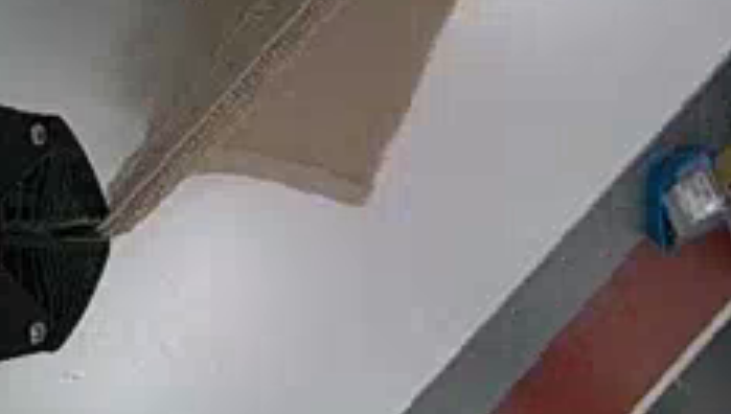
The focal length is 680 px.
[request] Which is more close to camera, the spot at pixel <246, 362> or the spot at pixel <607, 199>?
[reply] the spot at pixel <246, 362>
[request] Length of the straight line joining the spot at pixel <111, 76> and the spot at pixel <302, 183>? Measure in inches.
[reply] 5.1 inches
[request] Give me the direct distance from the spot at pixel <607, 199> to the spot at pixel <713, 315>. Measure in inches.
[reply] 45.3 inches
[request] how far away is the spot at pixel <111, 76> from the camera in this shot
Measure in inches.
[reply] 12.8 inches
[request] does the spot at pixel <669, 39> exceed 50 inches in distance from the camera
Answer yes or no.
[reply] no
